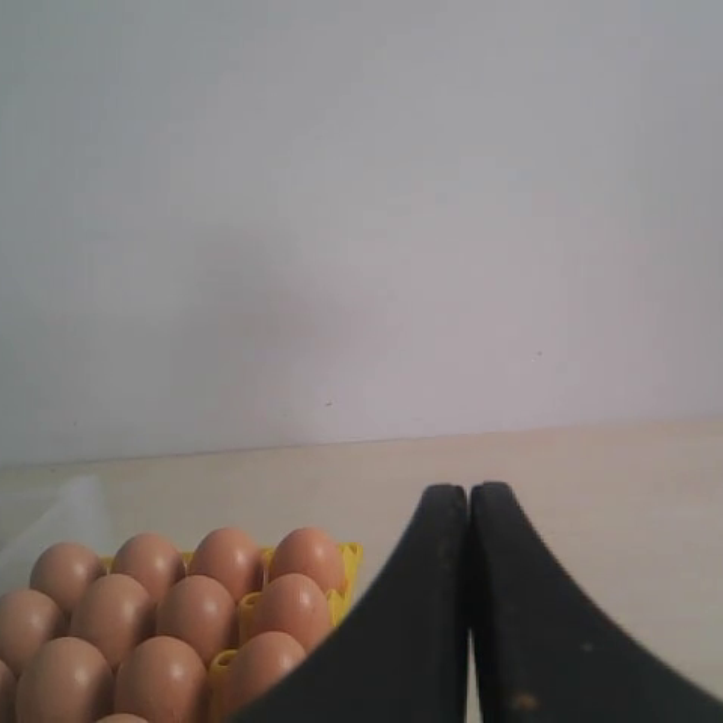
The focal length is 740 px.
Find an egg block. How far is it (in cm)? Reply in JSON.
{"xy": [196, 610], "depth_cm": 38.7}
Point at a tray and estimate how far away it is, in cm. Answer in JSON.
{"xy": [347, 562], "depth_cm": 46.2}
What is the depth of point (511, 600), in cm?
8.2
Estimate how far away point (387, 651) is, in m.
0.073
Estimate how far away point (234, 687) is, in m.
0.343
